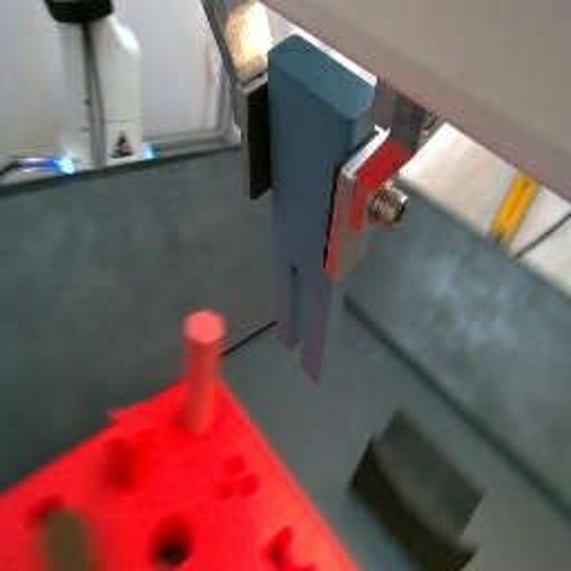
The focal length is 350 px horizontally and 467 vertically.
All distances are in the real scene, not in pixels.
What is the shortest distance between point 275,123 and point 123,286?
0.333 m

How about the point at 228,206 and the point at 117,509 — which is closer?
the point at 117,509

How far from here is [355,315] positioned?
2.074ft

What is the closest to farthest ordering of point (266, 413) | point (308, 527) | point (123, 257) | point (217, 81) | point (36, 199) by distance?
point (308, 527), point (36, 199), point (123, 257), point (266, 413), point (217, 81)

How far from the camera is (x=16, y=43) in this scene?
69.1 cm

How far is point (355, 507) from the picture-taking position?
404mm

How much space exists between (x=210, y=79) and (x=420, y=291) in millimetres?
792

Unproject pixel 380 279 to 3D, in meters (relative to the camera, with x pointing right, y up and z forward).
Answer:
(0.182, 0.011, 0.627)

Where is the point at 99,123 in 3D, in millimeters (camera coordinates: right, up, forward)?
(-281, 192, 541)

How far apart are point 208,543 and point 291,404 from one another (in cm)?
19.8

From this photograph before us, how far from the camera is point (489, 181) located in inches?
25.34

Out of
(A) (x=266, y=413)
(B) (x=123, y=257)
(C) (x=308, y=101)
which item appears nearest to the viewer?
(C) (x=308, y=101)

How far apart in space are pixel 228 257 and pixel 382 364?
0.279m

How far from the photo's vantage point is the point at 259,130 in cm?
13.6

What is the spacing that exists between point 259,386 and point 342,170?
388 millimetres

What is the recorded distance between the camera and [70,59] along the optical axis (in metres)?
0.496

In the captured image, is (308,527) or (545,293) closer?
(308,527)

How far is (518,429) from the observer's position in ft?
1.648

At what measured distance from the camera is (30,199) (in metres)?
0.357

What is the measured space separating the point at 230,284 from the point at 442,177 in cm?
46.9

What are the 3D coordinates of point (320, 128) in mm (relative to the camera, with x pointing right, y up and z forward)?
(15, 43, 126)

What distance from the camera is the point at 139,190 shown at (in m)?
0.432

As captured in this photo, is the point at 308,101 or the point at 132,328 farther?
the point at 132,328
